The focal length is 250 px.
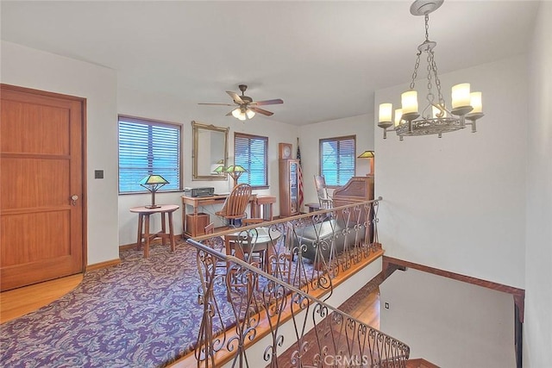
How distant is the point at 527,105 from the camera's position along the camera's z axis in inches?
110

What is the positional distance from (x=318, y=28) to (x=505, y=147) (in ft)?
8.70

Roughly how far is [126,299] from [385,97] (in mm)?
4405

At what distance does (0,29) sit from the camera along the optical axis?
235cm

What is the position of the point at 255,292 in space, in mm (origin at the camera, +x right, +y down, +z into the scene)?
(-210, 1127, 2561)

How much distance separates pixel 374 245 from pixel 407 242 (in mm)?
494

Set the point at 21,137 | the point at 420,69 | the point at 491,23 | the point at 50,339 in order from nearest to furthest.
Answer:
the point at 50,339 → the point at 491,23 → the point at 21,137 → the point at 420,69

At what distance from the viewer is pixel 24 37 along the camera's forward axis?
8.16ft

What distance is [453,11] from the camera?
2.10m

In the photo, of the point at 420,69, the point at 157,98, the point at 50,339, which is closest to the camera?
the point at 50,339

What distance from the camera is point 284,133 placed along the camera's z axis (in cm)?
684

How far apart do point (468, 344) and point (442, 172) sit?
3062 mm

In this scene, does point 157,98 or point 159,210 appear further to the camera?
point 157,98

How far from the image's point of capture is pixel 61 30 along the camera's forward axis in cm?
238

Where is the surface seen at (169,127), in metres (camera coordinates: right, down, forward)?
(-1.98, -1.06, 4.58)

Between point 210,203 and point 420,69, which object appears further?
point 210,203

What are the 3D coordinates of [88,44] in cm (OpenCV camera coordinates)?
(-199, -148, 262)

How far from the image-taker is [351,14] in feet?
6.94

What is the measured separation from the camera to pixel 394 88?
3885mm

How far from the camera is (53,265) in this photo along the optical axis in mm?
2859

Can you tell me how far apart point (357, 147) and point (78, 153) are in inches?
211

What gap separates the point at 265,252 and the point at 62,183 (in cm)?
255

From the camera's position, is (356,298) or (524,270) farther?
(356,298)
